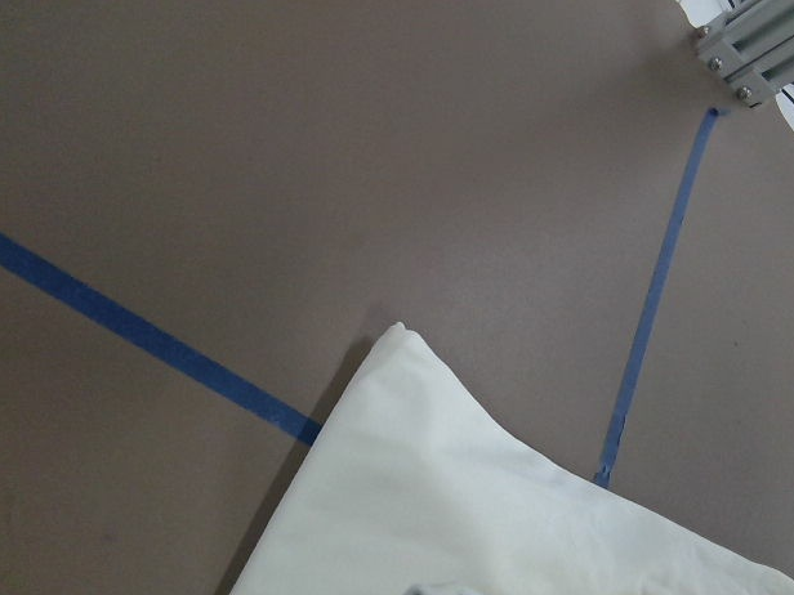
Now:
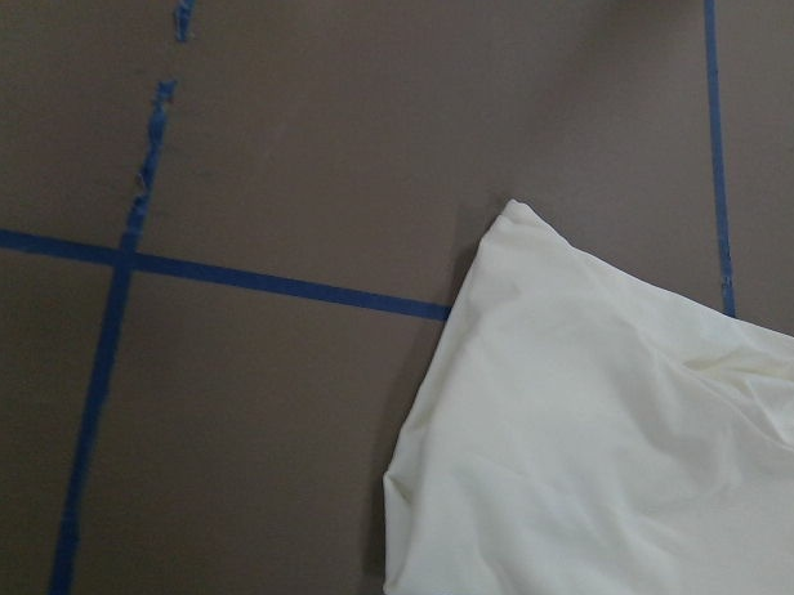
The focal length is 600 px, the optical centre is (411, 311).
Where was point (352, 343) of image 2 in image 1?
out of view
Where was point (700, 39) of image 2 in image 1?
[674, 174]
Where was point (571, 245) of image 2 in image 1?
[417, 339]
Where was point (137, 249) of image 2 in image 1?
out of view
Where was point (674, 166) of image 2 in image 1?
[591, 300]
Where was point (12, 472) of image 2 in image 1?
out of view
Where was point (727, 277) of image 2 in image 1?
[605, 464]
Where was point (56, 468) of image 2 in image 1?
out of view
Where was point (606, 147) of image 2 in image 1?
[516, 239]
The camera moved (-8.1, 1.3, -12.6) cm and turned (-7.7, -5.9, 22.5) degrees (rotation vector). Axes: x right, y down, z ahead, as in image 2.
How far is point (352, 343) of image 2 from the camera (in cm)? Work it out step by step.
Match in image 1: out of view, so can't triangulate
Estimated depth ≈ 35.5 cm
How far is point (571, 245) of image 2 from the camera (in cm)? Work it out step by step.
Match in image 1: (417, 339)
Lens distortion: small
Corrected for the turn = (417, 339) rotated by (7.7, 5.9, -22.5) degrees = (472, 244)
Parallax in x = 472 − 571 = -99 px
Pixels from centre = 472 − 411 = 61 px
Depth = (focal length × move right − pixels from centre × move ahead) / parallax = (600 × (-8.1) − 61 × (-12.6)) / (-99) = (-4860 − (-768.6)) / (-99) = -4091.4 / (-99) = 41.3 cm
